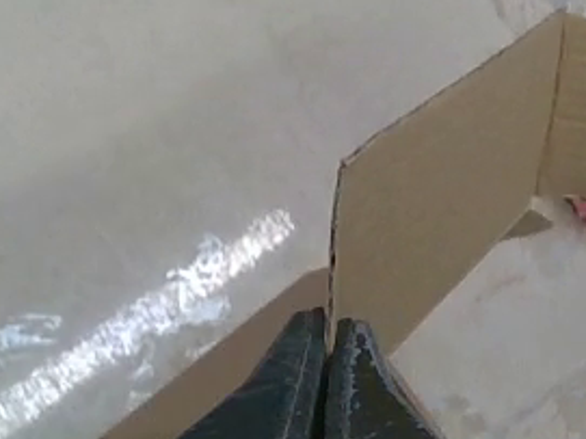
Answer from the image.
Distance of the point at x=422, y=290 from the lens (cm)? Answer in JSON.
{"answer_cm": 17}
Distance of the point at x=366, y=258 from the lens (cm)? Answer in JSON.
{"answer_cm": 15}
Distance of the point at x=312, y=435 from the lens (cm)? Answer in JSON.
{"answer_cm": 9}
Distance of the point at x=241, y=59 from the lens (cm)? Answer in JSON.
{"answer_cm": 41}
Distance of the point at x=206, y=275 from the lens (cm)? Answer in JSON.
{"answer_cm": 37}
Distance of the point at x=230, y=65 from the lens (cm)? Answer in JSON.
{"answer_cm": 41}
